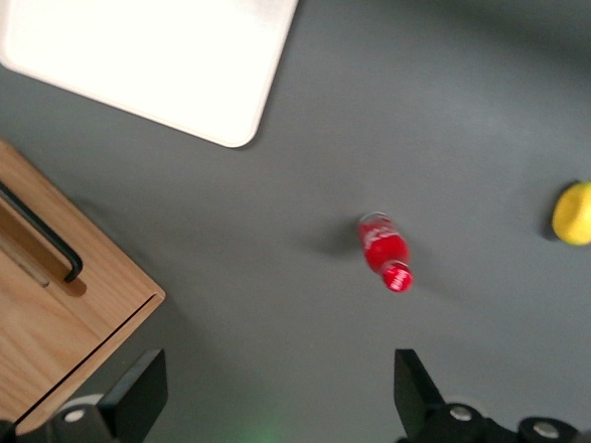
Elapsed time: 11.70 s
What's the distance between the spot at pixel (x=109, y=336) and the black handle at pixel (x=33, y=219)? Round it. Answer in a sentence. The black handle at pixel (x=33, y=219) lies at a distance from the spot at pixel (x=109, y=336) of about 6 inches.
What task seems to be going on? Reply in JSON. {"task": "possibly reaching for the red bottle", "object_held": null}
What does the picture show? A robot gripper is above a grey surface with a small red bottle, a yellow object, a white panel or tray and a wooden cabinet with a black handle.
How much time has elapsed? The elapsed time is 11.70 s.
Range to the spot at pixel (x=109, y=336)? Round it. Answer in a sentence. The spot at pixel (x=109, y=336) appears at a camera distance of 19 inches.
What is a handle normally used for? It is used for gripping something to pull it open or move it.
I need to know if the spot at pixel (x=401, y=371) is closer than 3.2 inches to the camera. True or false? false
